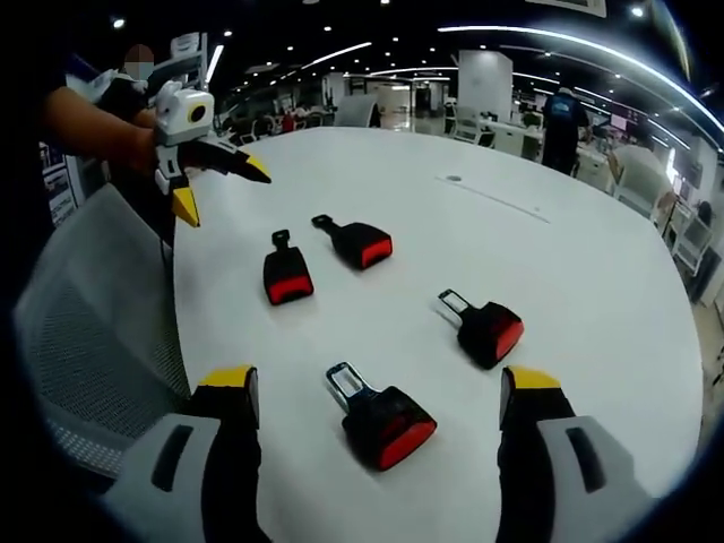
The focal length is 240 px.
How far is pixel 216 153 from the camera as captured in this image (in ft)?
0.798

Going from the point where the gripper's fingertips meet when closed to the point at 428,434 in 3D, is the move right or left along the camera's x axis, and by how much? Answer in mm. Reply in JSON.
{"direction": "right", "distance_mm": 35}

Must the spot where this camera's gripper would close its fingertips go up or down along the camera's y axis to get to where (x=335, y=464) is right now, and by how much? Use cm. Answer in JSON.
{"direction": "down", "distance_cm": 7.6}

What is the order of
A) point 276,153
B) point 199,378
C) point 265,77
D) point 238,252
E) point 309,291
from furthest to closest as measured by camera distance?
point 265,77 → point 276,153 → point 238,252 → point 309,291 → point 199,378

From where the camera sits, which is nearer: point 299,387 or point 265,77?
point 299,387

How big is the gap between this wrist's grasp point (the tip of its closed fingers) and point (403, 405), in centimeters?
3.4

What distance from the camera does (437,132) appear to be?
171.99 inches

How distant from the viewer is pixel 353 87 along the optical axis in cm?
516.4

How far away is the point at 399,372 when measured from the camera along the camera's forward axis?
0.607 ft

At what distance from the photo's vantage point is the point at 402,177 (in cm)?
58.7

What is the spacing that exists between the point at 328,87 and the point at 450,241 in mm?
6727

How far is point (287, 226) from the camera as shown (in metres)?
0.394

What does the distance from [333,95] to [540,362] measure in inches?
272.35

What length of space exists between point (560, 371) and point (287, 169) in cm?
84.0

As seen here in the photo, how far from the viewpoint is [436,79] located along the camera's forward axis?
461.1cm

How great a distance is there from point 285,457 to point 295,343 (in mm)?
109

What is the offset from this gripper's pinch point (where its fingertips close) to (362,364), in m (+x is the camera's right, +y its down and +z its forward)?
(-0.009, 0.021, 0.067)

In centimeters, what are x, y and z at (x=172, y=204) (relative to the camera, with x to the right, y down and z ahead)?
(-21.0, -6.8, 18.5)

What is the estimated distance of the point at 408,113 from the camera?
510.3 centimetres

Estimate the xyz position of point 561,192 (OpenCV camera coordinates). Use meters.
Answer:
(0.637, -0.248, 0.573)

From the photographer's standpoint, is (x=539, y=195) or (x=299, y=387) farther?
(x=539, y=195)

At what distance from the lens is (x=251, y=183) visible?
63.7 centimetres

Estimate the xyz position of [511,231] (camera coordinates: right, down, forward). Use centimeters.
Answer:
(25.1, -6.4, 36.5)

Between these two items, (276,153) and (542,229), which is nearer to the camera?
(542,229)

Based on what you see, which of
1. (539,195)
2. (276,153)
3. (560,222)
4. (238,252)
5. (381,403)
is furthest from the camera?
(276,153)

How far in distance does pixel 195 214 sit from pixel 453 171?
2.144 feet

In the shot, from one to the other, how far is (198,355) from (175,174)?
20.2 centimetres
